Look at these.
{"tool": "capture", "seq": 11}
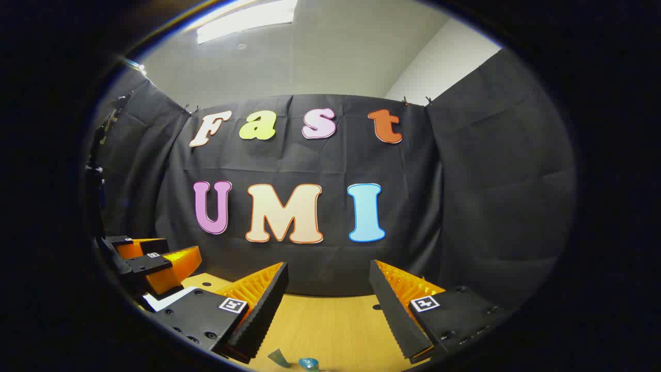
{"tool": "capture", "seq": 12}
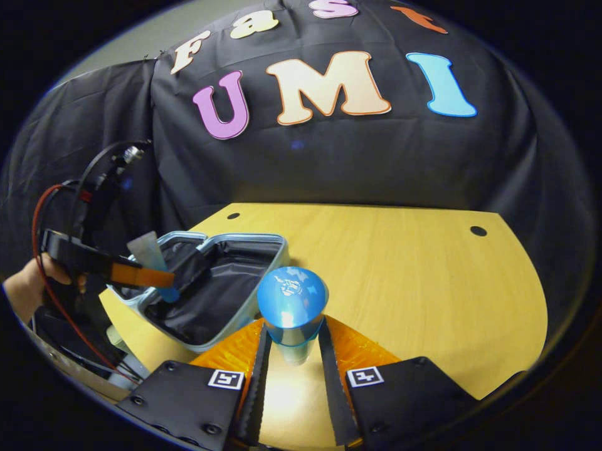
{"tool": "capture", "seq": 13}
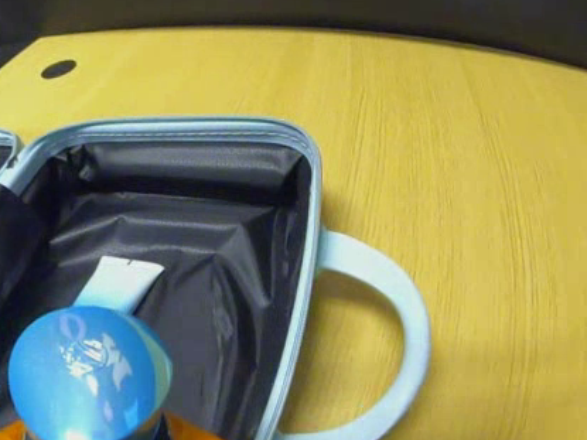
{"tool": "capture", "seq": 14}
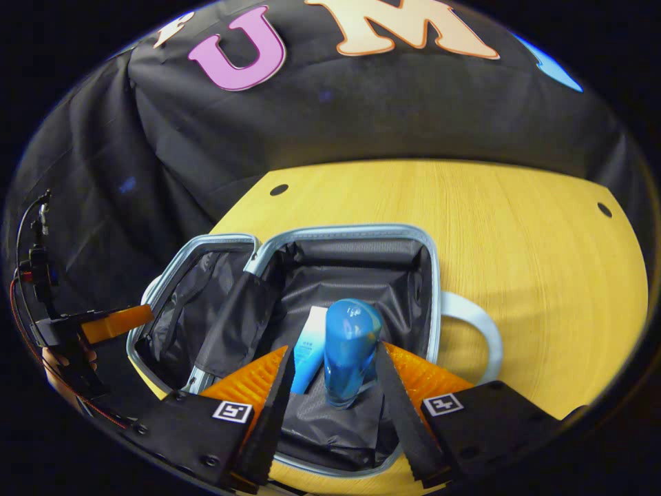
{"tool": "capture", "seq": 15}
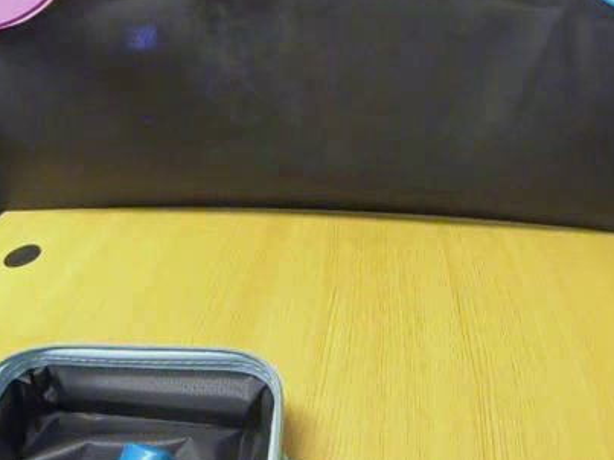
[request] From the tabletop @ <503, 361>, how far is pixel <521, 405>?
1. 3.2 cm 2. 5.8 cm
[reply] 2
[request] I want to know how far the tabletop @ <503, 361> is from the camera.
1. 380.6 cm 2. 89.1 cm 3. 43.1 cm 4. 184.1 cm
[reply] 3
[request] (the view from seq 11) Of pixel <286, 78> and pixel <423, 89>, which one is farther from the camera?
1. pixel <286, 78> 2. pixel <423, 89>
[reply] 1
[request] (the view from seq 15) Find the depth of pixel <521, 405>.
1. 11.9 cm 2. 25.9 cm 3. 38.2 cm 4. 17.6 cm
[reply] 3
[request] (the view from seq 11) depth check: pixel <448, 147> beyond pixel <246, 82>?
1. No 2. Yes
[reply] 1
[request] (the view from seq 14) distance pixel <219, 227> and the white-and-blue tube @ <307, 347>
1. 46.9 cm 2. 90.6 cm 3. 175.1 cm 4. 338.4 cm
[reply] 1
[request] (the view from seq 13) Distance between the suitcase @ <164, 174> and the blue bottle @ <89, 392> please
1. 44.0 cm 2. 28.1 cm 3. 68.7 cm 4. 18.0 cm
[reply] 2
